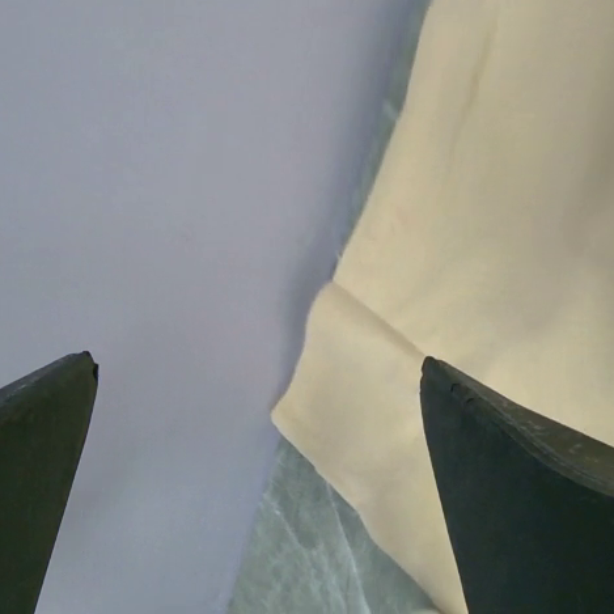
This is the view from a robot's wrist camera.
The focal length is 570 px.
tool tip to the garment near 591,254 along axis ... 7.8 cm
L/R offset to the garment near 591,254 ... right: 13.0 cm
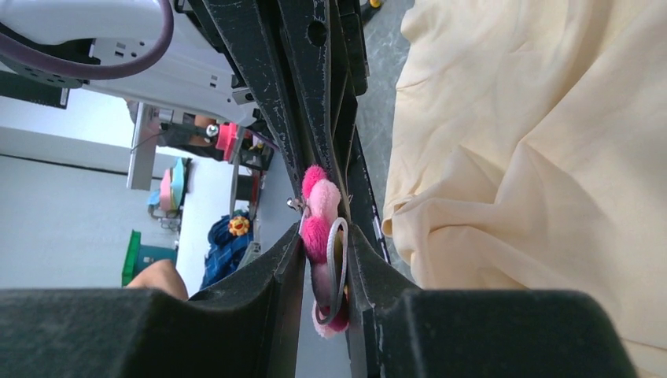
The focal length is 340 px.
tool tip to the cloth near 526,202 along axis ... 5.5 cm
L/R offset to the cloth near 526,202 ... right: 12.8 cm
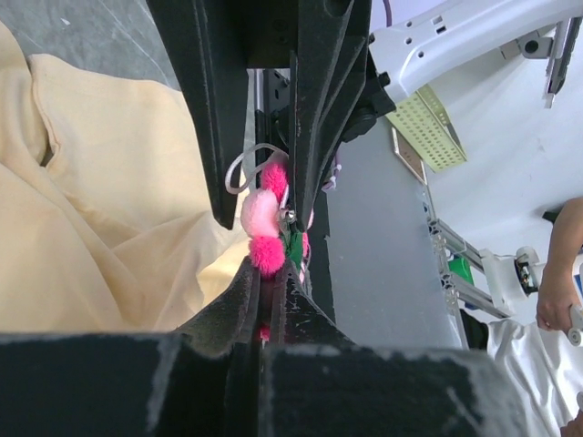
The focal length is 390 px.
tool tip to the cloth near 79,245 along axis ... 4.7 cm
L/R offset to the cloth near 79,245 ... left: 11.3 cm
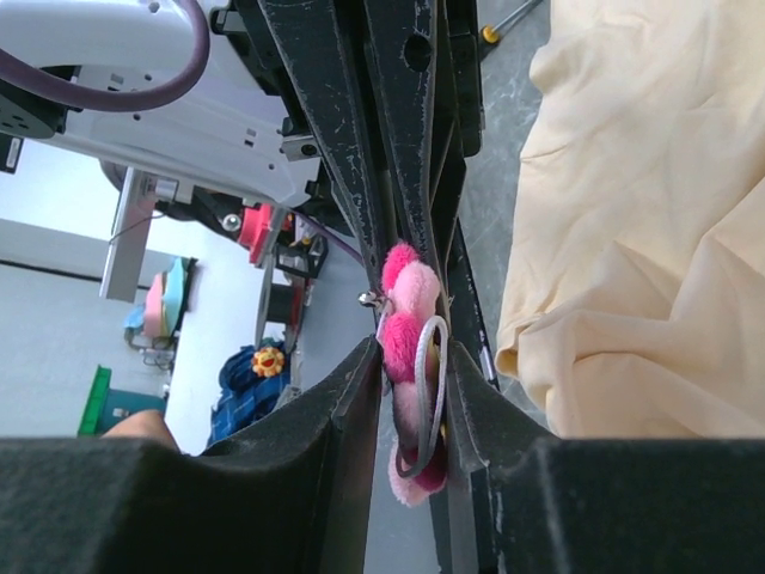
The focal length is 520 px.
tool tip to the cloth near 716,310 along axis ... 6.1 cm
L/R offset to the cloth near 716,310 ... right: 13.5 cm
